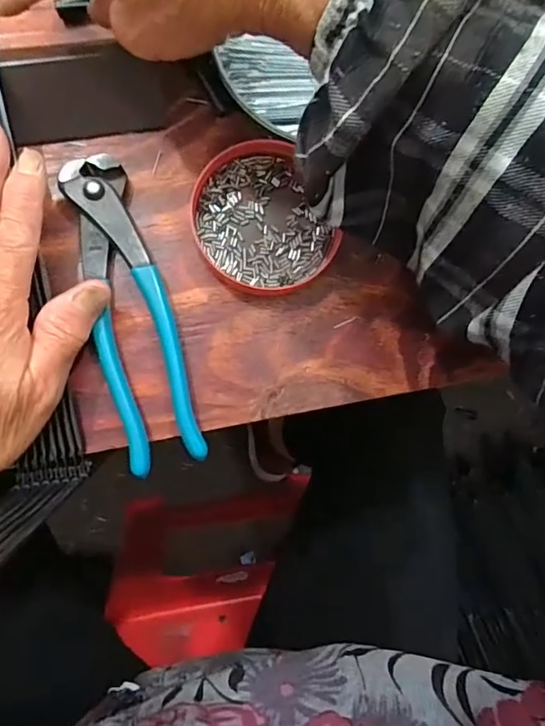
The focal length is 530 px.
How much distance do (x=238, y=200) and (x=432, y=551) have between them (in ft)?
1.201

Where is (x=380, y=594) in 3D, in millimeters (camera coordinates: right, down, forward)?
(96, 206, 469)

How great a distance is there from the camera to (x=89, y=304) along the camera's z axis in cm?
25.3

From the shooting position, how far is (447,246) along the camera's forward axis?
22.4 centimetres

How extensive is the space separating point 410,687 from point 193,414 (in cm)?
15.8

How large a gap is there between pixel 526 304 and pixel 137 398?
190 millimetres

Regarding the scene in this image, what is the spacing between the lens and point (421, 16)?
0.540ft

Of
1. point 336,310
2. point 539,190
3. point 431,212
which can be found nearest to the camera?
point 539,190

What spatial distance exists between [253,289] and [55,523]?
0.869 m

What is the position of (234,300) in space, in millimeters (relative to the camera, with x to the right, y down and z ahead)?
(-21, -34, 286)

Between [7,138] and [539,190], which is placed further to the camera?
[7,138]

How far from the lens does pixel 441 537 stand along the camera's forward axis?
0.493 meters

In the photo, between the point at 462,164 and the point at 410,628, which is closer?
the point at 462,164

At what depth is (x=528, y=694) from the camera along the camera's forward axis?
6.66 inches

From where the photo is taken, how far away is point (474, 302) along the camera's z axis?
0.236 metres

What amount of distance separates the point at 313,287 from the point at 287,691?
0.687 ft

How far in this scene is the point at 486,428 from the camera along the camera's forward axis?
106.6 centimetres

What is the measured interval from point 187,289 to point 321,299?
7.4 centimetres

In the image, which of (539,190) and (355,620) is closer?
(539,190)

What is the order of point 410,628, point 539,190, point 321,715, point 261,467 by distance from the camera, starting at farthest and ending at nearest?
point 261,467 > point 410,628 > point 321,715 > point 539,190

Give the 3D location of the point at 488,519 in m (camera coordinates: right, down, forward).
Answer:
(0.431, 0.313, 1.050)

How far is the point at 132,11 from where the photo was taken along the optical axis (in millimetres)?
212

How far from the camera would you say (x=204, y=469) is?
0.983 m
